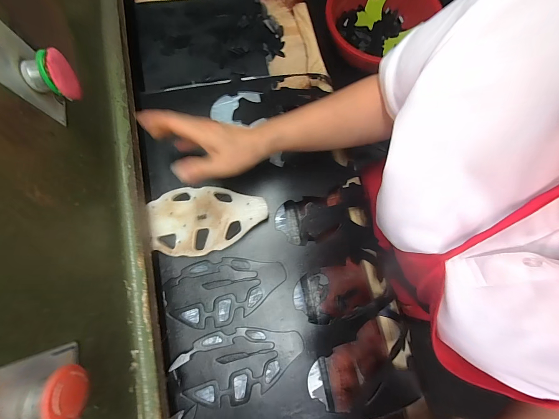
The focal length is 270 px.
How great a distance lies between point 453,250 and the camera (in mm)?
239

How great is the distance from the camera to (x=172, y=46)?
0.529 meters

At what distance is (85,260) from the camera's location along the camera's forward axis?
27.3cm

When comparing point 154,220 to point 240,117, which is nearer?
point 154,220

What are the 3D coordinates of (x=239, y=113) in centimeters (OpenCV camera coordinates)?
(-6.7, -16.2, 45.6)

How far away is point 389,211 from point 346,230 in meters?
0.153

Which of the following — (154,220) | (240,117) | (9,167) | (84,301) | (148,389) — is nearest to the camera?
(9,167)

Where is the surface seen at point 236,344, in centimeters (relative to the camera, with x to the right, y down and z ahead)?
(-6.1, 19.0, 38.2)

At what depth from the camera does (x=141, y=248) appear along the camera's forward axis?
35.2 cm

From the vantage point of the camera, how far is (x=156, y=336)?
34.0 cm

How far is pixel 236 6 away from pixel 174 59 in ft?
0.565

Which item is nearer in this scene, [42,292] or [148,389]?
[42,292]

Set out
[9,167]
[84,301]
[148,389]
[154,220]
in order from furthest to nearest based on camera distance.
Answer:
[154,220]
[148,389]
[84,301]
[9,167]

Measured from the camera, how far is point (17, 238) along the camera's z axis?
0.666 ft

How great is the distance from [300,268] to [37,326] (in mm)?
296

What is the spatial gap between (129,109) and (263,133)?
212mm

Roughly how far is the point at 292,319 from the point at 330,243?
0.416ft

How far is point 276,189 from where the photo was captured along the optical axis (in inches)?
17.25

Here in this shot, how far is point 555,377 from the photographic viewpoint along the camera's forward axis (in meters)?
0.205

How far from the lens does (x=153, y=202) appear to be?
39.9cm

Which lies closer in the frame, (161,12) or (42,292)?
(42,292)

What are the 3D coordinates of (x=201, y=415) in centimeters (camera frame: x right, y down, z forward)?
(-10.4, 27.4, 36.3)

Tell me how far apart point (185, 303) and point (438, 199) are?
34.5 centimetres
